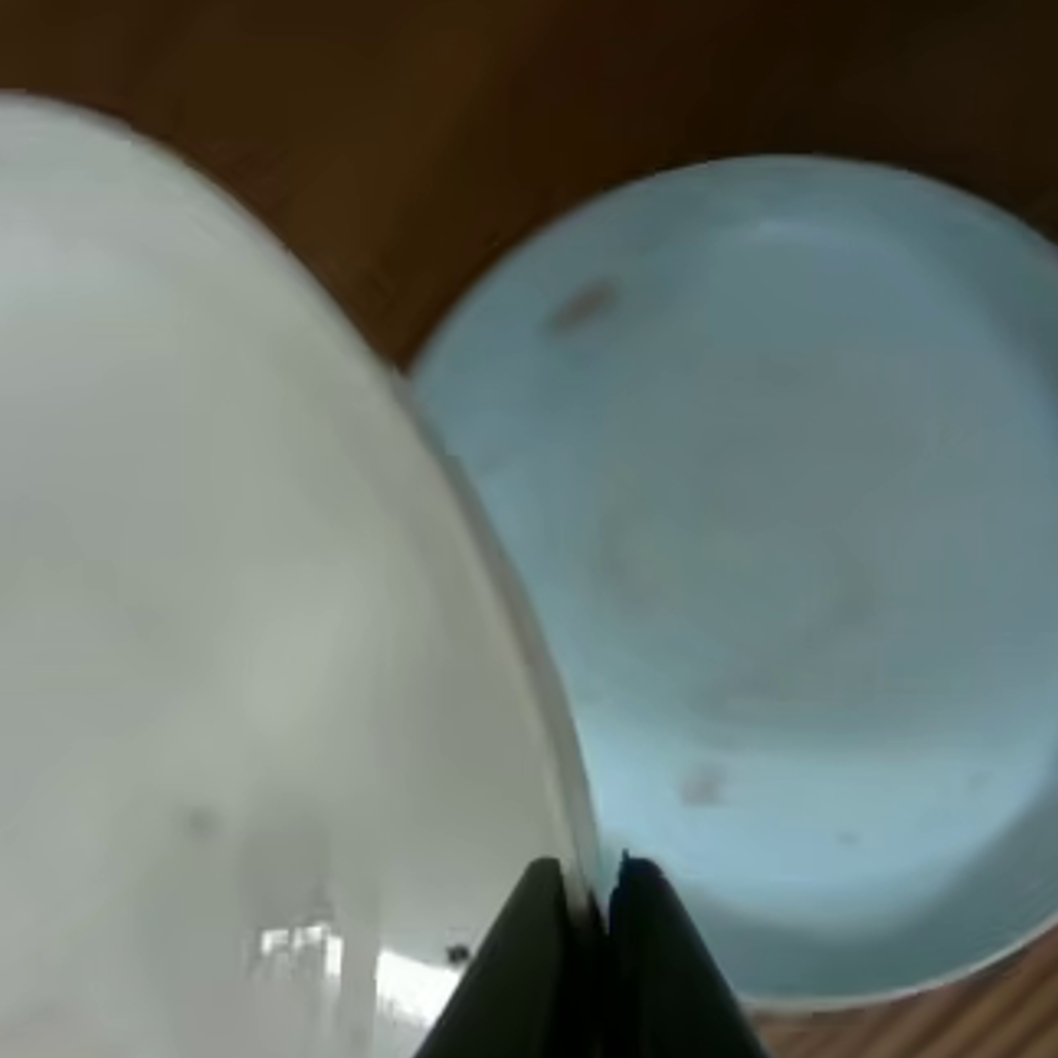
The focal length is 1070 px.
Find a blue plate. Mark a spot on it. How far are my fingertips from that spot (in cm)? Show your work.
Where the fingertips would meet: at (590, 907), depth ≈ 9.5 cm
Blue plate: at (869, 555), depth ≈ 23.8 cm
Ahead = object depth - fingertip depth = 23.8 - 9.5 = 14.3 cm
Right of the fingertips ≈ 6.2 cm
Down from the fingertips ≈ -2.6 cm
Total distance = √(ahead² + right² + down²) = √(14.3² + 6.2² + (-2.6)²) = 15.8 cm
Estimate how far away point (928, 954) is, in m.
0.235
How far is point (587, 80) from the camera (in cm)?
25.8
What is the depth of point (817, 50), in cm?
24.2
